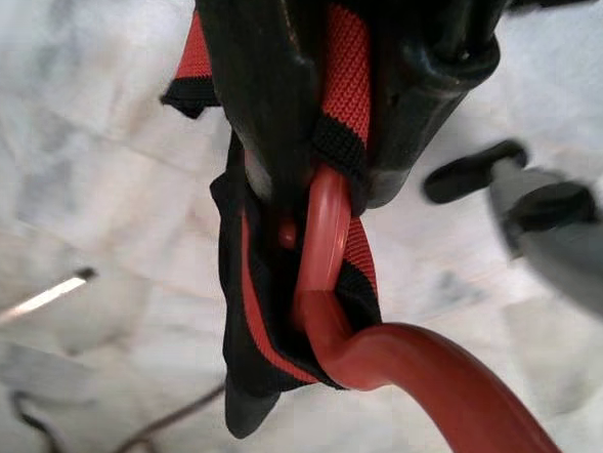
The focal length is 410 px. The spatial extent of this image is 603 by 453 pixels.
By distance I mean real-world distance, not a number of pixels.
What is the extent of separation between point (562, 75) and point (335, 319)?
818mm

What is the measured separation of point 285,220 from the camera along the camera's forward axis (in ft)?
0.259

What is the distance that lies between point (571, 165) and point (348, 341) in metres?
0.833

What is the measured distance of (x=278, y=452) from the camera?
3.478 feet

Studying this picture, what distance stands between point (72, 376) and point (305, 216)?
117.8cm

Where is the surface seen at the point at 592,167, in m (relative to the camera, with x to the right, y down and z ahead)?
(0.518, -0.105, 0.735)

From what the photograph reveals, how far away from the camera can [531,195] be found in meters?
0.421

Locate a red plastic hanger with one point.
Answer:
(377, 356)

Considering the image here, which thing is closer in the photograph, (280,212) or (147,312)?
(280,212)

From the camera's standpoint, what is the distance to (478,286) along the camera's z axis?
82.6 centimetres

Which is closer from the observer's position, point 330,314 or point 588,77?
point 330,314

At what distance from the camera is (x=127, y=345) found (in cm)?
97.3

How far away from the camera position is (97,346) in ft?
3.219

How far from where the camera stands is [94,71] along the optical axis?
77.3 centimetres

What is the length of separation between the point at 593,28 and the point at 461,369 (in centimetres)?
84.7

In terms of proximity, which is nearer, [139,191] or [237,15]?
[237,15]

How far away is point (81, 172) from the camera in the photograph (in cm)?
84.7

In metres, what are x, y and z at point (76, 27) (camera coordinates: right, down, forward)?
(-0.416, -0.368, 0.750)
